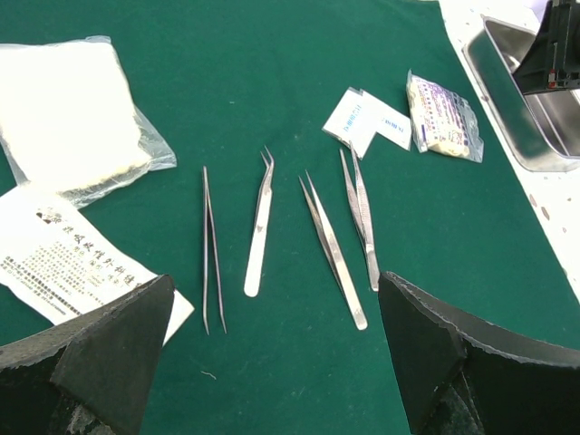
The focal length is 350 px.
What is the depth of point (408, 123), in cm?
39.2
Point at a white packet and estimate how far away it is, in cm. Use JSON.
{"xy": [77, 140], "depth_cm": 22.0}
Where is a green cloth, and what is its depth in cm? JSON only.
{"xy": [232, 77], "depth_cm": 31.6}
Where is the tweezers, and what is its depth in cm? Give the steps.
Position in the image: (324, 231)
Edges: (312, 198), (363, 329)
Apparent size = sqrt((363 - 312)^2 + (329 - 198)^2) = 141 px
True size: about 11.2 cm
Distance from the camera = focal length * true size / apparent size = 350 * 11.2 / 141 = 27.8 cm
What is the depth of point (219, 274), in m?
0.24
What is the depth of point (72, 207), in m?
0.22
